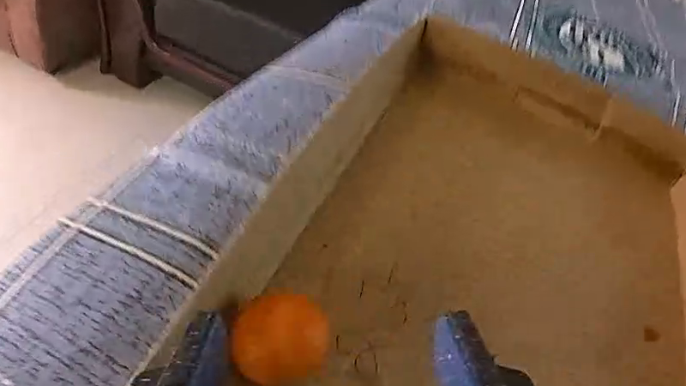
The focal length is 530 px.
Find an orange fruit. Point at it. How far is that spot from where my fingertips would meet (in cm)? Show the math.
Where the fingertips would meet: pixel (331, 324), depth ≈ 13.1 cm
Orange fruit: pixel (279, 337), depth ≈ 15.7 cm
Forward = object depth − fingertip depth = 15.7 − 13.1 = 2.6 cm
Right of the fingertips ≈ -1.6 cm
Down from the fingertips ≈ 1.1 cm
Total distance = √(forward² + right² + down²) = √(2.6² + (-1.6)² + 1.1²) = 3.2 cm
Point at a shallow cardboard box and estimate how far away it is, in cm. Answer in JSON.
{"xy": [479, 178], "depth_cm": 26.5}
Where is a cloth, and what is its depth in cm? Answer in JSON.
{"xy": [51, 345], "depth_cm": 15.9}
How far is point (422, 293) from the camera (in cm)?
20.7
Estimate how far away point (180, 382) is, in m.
0.094
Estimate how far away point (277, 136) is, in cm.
25.5
